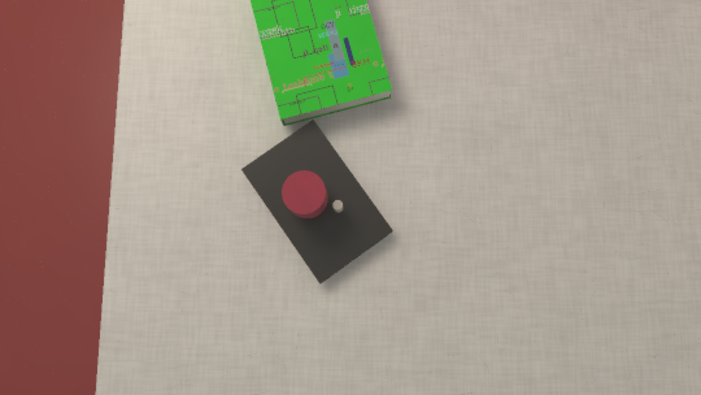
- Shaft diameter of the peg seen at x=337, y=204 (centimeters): 1.0
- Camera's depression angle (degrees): 83
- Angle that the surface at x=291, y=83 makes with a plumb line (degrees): 90
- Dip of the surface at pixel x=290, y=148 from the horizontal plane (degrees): 0
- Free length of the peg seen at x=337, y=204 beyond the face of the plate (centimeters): 2.7
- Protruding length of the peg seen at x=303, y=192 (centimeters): 5.0
